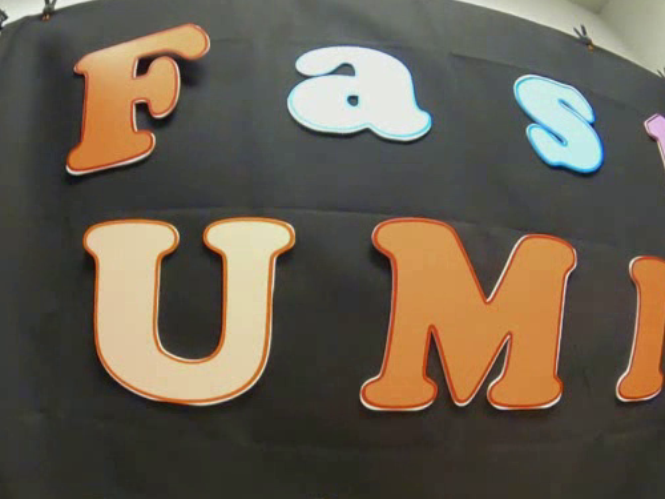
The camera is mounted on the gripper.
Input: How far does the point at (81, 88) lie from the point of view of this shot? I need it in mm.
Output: 717
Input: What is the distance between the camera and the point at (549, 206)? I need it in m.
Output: 0.721
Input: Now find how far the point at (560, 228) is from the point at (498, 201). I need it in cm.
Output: 14.0
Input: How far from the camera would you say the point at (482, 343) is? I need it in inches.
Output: 25.2
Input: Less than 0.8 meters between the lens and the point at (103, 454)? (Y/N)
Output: Y.
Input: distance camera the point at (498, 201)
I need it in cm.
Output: 70.8
